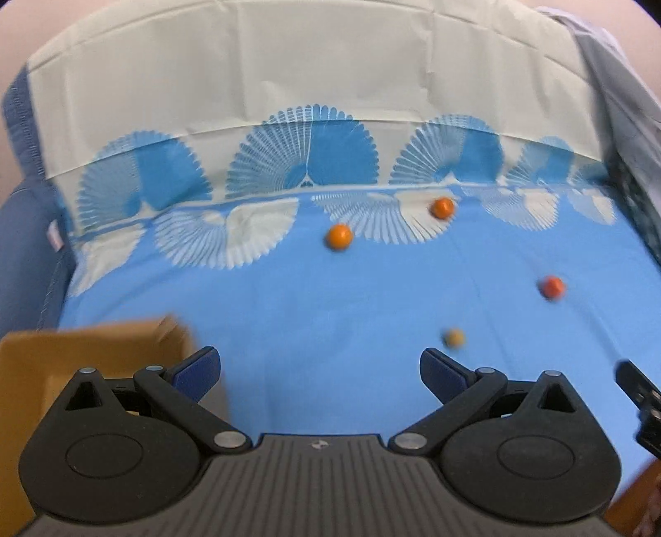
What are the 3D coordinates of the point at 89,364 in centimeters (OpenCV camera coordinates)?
(-27.0, 10.2, 27.0)

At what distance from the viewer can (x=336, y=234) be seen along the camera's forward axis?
0.448 metres

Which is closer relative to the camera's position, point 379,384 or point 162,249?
point 379,384

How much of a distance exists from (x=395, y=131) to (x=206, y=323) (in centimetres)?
43.7

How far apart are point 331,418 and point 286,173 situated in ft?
1.267

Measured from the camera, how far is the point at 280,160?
482 mm

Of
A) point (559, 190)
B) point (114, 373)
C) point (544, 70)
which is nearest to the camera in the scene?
point (114, 373)

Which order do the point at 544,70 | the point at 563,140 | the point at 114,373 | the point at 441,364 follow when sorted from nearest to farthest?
1. the point at 441,364
2. the point at 114,373
3. the point at 544,70
4. the point at 563,140

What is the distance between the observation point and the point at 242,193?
1.651ft

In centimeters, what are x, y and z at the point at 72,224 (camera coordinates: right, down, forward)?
(-47.5, -9.7, 43.4)

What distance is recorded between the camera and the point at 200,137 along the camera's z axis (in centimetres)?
42.6

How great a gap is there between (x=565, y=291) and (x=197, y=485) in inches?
22.50

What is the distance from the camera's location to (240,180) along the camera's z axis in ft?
1.599

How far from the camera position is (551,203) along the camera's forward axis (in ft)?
1.808

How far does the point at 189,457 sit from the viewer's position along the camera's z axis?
0.161ft

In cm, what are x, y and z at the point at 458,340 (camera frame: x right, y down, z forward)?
(17.3, 8.3, 35.7)

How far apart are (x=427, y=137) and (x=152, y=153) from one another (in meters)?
0.482

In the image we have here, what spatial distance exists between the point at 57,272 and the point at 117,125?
11.19 inches

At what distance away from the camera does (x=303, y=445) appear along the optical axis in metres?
0.056

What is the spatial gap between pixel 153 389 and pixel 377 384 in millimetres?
302

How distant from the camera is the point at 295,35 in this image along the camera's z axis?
35.8cm

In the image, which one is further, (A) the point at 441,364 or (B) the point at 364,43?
(B) the point at 364,43

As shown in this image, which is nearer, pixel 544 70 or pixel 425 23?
pixel 425 23
